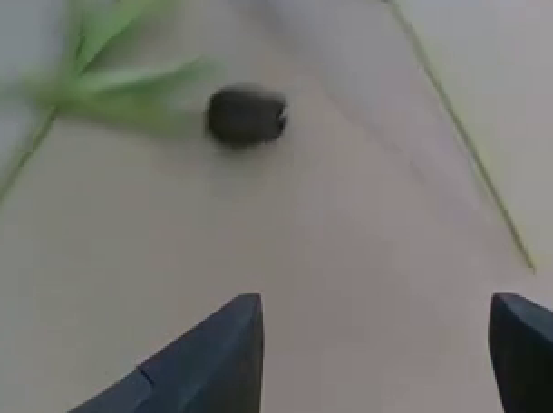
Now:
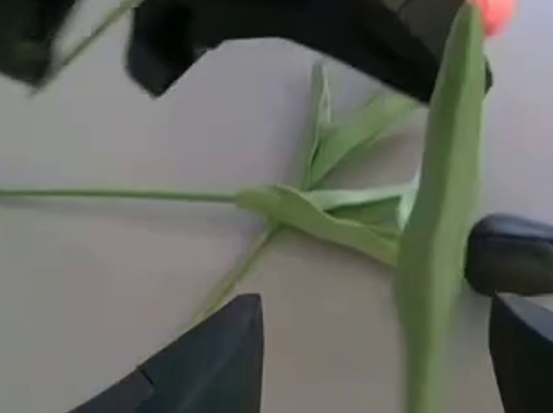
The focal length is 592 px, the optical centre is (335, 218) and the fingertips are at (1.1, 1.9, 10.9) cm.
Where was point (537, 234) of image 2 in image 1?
[258, 99]
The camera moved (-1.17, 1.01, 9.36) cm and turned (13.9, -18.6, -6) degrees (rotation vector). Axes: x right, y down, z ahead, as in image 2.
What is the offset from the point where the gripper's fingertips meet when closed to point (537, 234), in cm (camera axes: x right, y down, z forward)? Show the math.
Match in image 1: (258, 99)
Lens distortion: small
Without the rotation = (258, 99) rotated by (-13.9, 18.6, 6) degrees = (458, 247)
Parallax in x = 458 − 537 = -79 px
Pixels from centre = 458 − 335 = 123 px
Depth = (focal length × move right − pixels from centre × move ahead) / parallax = (592 × (-1.17) − 123 × 9.36) / (-79) = (-692.64 − 1151.28) / (-79) = -1843.92 / (-79) = 23.3 cm
Right of the camera = (x − centre x) × depth / focal length = (537 − 335) × 23.3 / 592 = 8.0 cm
Down from the camera = (y − centre y) × depth / focal length = (234 − 218) × 23.3 / 592 = 0.6 cm
Offset = (right, down, depth) − fingertips = (8.0, 0.6, 23.3) − (1.1, 1.9, 10.9) = (6.9, -1.3, 12.4) cm
Between the fingers? no
